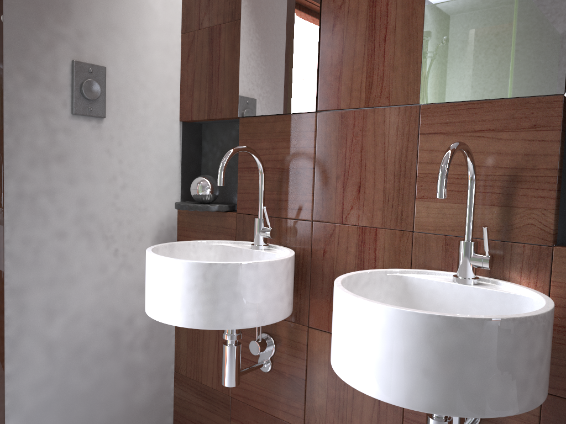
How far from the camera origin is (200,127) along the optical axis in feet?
6.25

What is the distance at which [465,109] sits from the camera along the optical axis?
1.14 meters

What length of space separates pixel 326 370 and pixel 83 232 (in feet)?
2.86

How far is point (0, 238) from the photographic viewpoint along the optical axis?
1.37 meters

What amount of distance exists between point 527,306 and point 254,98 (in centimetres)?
99

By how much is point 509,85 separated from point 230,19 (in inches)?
37.2

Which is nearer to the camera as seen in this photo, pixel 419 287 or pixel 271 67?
pixel 419 287

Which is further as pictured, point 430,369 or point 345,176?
point 345,176

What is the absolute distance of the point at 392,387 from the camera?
0.83 metres

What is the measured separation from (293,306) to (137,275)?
60 cm

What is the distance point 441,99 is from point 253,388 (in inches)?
42.1

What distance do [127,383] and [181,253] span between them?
0.57 meters

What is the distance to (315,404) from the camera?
57.3 inches

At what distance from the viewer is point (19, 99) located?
1386 millimetres

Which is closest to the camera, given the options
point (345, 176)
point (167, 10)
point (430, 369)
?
point (430, 369)

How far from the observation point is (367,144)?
131 centimetres

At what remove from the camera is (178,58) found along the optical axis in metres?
1.79

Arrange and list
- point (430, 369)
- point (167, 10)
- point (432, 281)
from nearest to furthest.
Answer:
point (430, 369) < point (432, 281) < point (167, 10)

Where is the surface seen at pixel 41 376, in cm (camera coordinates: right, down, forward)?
(-74, 50, 149)

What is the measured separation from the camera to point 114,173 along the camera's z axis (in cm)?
163

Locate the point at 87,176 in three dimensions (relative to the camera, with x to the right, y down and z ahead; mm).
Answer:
(-623, -112, 1558)

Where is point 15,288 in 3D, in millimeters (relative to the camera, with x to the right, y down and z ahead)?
(-773, 221, 1417)

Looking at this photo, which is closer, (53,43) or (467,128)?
(467,128)
